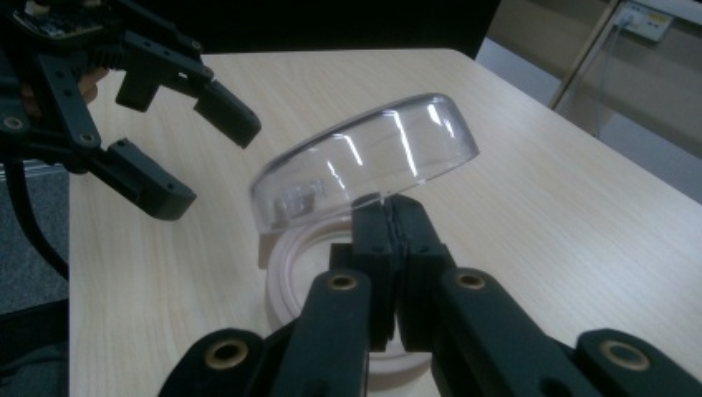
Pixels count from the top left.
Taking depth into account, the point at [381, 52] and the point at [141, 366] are 21 inches apart.
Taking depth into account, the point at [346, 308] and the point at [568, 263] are 12 inches apart.
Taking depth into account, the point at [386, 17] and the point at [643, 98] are 36 inches apart.
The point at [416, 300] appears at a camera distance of 3 inches.
